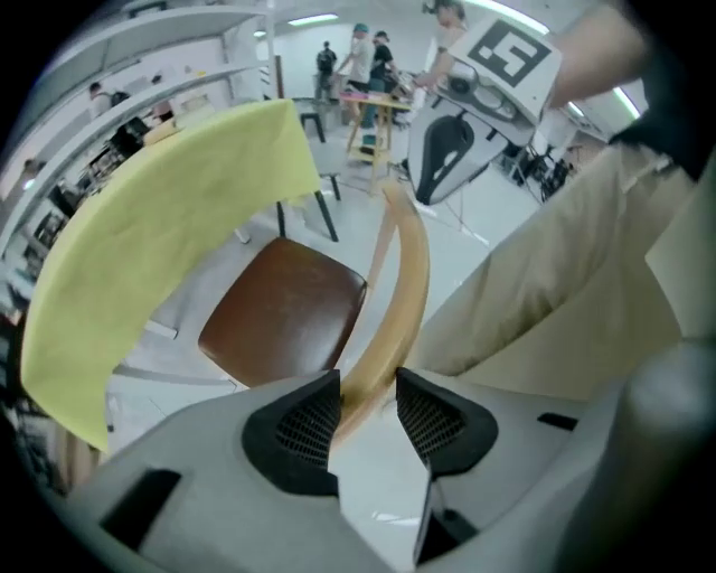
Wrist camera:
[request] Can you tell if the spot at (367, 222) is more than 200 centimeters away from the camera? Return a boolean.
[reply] false
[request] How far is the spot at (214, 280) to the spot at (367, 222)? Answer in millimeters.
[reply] 1174 millimeters
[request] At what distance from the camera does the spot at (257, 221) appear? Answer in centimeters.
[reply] 116 centimeters
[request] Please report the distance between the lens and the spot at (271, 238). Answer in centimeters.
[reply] 110 centimeters
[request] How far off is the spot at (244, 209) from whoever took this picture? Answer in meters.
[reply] 0.39 meters
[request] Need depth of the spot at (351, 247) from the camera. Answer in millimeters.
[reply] 1109 millimeters
